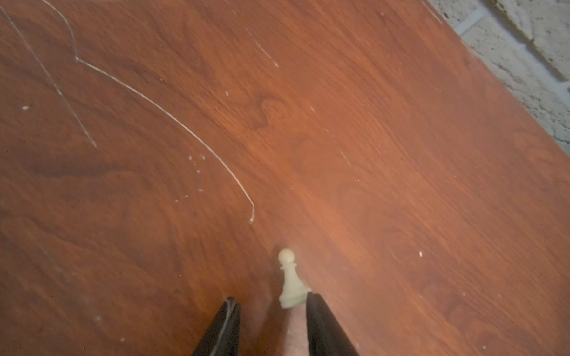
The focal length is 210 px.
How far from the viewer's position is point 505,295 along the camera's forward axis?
0.159m

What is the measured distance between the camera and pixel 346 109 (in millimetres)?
149

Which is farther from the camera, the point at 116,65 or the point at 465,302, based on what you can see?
the point at 465,302

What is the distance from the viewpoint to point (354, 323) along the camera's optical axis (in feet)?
0.380

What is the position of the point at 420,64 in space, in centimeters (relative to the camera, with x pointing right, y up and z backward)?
(11.5, 9.1, -18.8)

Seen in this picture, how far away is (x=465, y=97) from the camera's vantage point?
198mm

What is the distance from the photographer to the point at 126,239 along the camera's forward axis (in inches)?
3.57

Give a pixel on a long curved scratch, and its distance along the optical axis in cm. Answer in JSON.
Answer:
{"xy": [173, 117], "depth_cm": 10.8}

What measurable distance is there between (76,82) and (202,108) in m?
0.057

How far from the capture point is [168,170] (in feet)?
0.335

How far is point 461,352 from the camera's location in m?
0.136

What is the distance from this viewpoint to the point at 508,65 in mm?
241

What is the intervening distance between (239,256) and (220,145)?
5.5 centimetres

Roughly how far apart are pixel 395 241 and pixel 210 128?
12.9cm

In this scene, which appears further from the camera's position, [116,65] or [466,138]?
[466,138]

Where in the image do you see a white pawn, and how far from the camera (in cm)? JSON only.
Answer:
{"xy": [290, 279], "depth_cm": 10.4}

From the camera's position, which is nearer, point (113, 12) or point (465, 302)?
point (113, 12)

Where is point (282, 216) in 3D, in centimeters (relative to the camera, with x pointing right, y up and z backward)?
(-0.2, -2.0, -11.6)

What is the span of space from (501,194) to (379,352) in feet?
0.530
